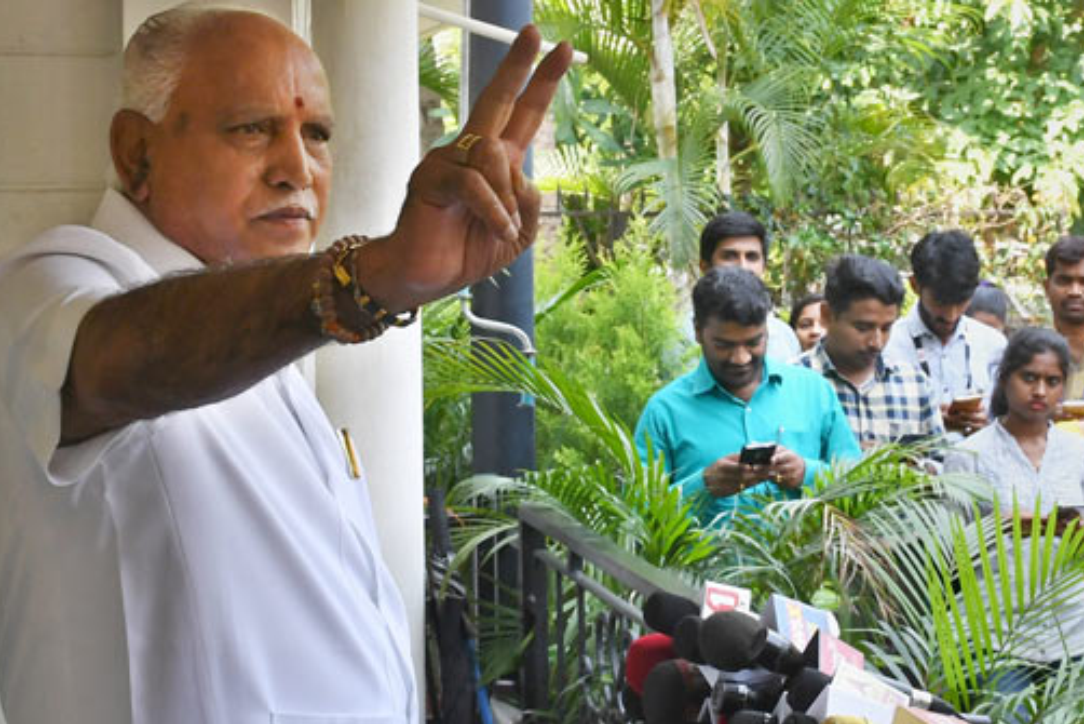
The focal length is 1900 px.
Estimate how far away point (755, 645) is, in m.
2.137
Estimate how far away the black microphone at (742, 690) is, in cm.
218.4
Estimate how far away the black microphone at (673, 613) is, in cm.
245.5
